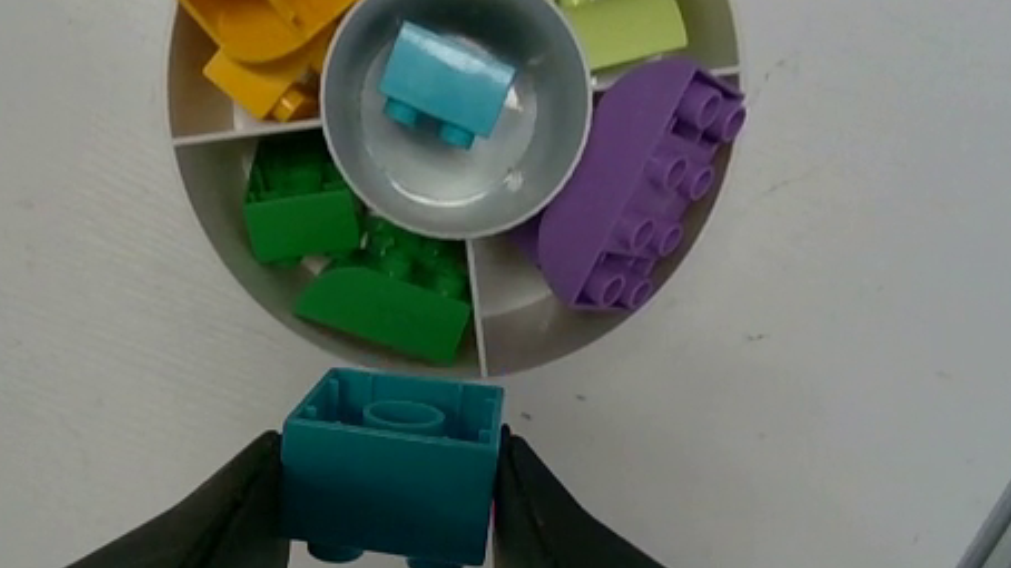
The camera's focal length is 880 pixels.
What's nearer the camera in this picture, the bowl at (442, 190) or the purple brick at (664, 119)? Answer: The nearer one is the purple brick.
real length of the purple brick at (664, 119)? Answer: around 6.2 centimeters
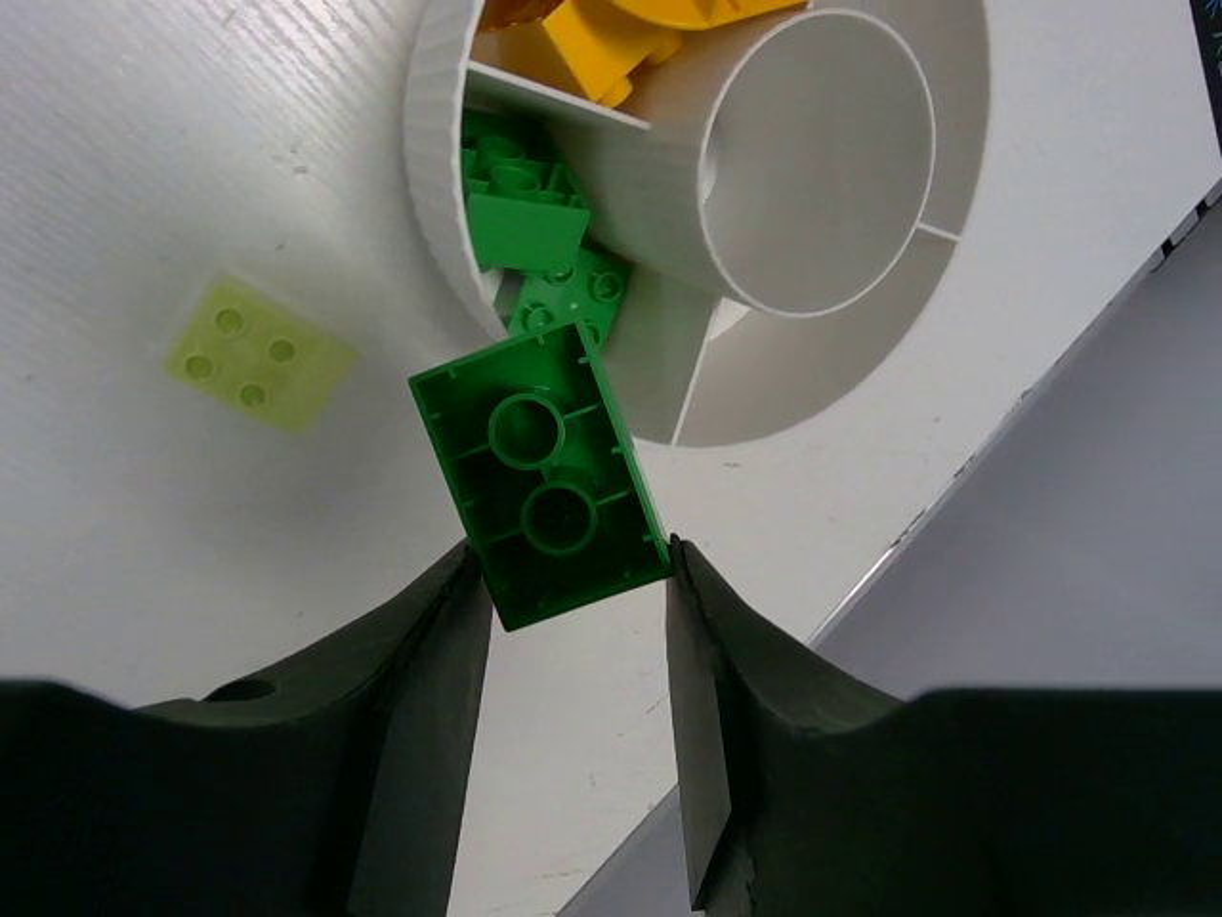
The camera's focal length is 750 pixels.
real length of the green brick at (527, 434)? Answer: around 4.7 centimeters
